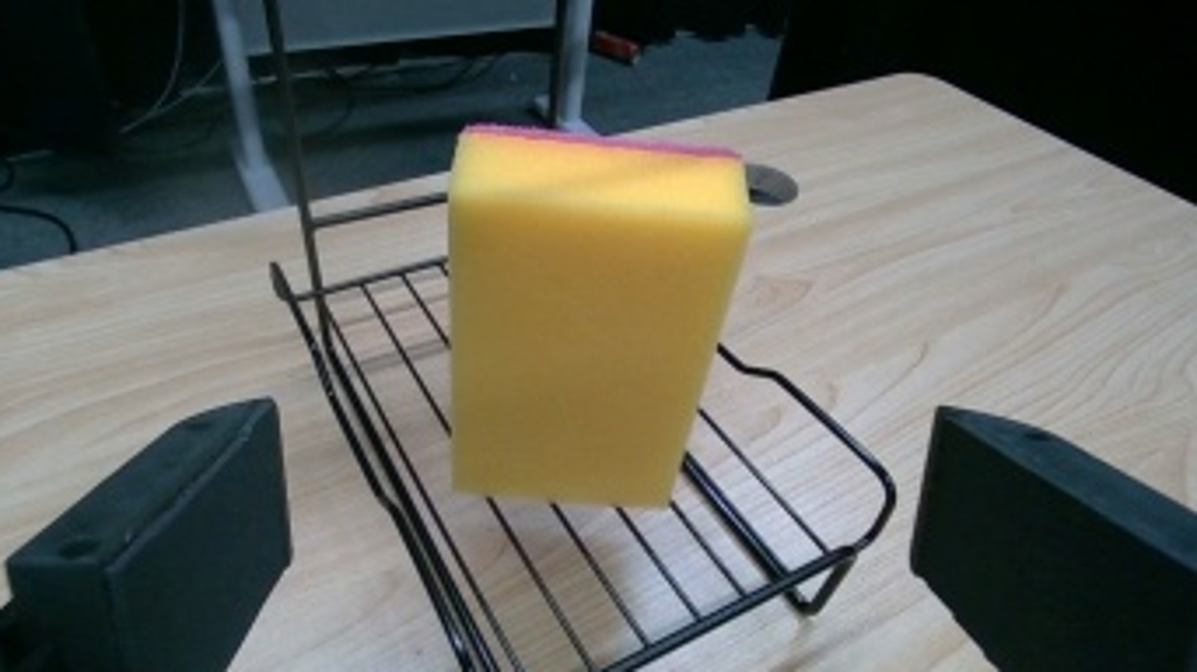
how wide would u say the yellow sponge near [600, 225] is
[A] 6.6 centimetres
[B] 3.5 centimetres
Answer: [A] 6.6 centimetres
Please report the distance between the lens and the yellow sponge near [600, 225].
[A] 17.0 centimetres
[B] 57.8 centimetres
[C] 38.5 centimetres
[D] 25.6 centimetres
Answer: [A] 17.0 centimetres
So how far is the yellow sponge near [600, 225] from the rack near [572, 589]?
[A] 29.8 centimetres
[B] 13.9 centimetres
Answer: [B] 13.9 centimetres
